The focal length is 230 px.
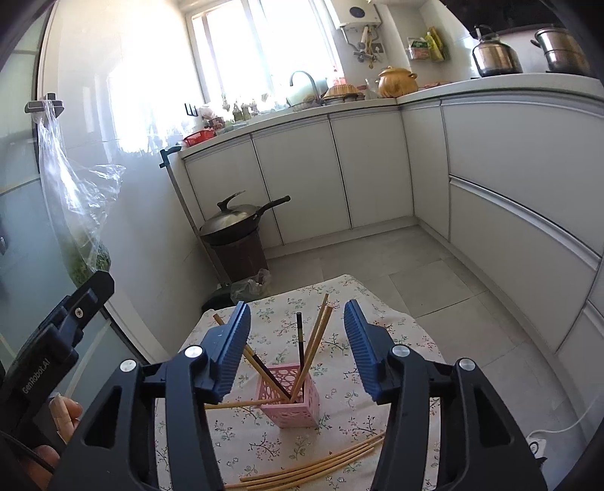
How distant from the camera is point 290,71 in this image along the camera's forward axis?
1407mm

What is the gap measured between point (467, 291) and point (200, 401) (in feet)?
3.31

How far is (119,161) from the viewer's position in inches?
23.66

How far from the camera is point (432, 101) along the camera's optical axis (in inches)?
27.31

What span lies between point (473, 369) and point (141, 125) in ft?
3.83

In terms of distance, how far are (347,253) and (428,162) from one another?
2.150 feet

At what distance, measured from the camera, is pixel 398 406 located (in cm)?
5.6

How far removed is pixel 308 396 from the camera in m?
0.27

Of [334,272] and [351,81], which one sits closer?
[334,272]

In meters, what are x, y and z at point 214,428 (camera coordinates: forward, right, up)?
(0.317, -0.155, -0.330)

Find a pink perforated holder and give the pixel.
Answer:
[291,401]

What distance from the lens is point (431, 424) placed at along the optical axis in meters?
0.24

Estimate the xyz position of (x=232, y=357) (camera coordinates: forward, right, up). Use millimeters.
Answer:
(89, -28, -45)

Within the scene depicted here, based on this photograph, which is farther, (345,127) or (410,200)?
(410,200)

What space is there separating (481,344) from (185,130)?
177.1cm

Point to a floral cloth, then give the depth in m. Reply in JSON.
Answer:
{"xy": [340, 378], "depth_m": 0.376}

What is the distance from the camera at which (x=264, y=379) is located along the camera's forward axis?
31.2 cm

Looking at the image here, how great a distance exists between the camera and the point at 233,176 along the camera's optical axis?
1155mm

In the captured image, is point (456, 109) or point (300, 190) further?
point (300, 190)
